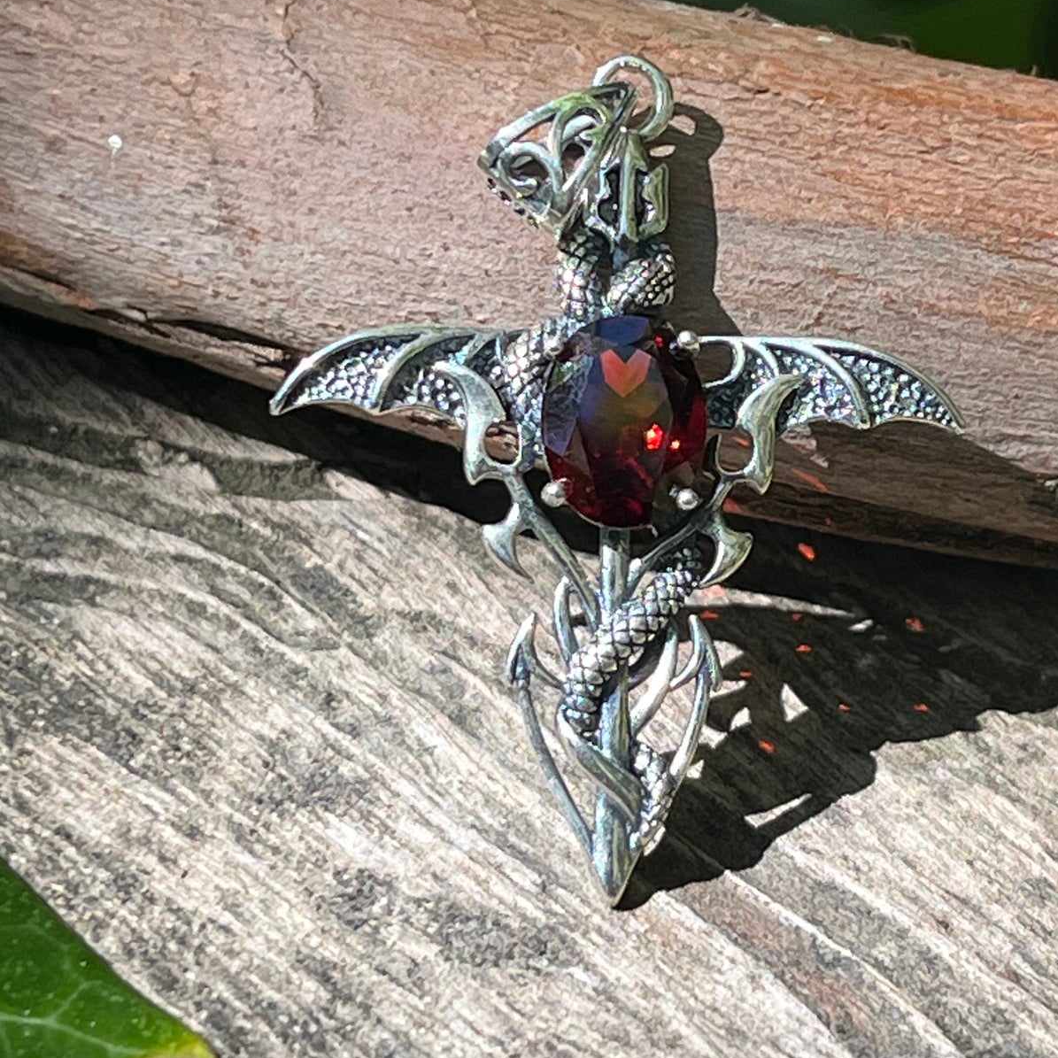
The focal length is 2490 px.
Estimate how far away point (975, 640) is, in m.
0.155
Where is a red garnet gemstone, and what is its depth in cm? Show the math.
Position in the image: (623, 420)
Opposite edges: (614, 528), (629, 316)
Size in the image = √((629 − 614)² + (528 − 316)²) = 213 px
Actual size ≈ 1.2 cm
Distance from the camera = focal length × actual size ÷ size in the image = 2490 × 1.2 ÷ 213 = 14.0 cm
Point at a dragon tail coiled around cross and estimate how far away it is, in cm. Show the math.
Position in the image: (625, 638)
Opposite edges: (563, 719), (697, 548)
Size in the image = √((697 − 563)² + (719 − 548)²) = 217 px
Actual size ≈ 1.2 cm
Distance from the camera = focal length × actual size ÷ size in the image = 2490 × 1.2 ÷ 217 = 13.8 cm
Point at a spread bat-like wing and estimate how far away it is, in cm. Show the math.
Position in the image: (826, 384)
Opposite edges: (714, 381), (953, 405)
Size in the image = √((953 − 714)² + (405 − 381)²) = 240 px
Actual size ≈ 1.3 cm
Distance from the camera = focal length × actual size ÷ size in the image = 2490 × 1.3 ÷ 240 = 13.5 cm
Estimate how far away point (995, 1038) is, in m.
0.132
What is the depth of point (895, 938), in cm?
13.6
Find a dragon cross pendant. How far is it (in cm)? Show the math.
Position in the image: (613, 451)
Opposite edges: (606, 62), (620, 894)
Size in the image = √((620 − 606)² + (894 − 62)²) = 832 px
Actual size ≈ 4.6 cm
Distance from the camera = focal length × actual size ÷ size in the image = 2490 × 4.6 ÷ 832 = 13.8 cm
